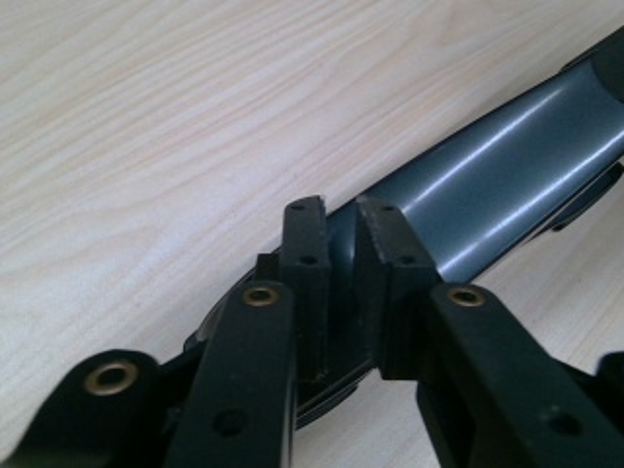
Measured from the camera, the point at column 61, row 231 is 17.9cm away.
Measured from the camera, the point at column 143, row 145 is 20.2cm away.
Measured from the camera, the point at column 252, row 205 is 19.6cm away.
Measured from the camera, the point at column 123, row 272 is 17.5cm away.
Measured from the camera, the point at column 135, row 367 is 6.2cm away.
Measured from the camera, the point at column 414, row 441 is 16.2cm away.
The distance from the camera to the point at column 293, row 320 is 7.1cm.
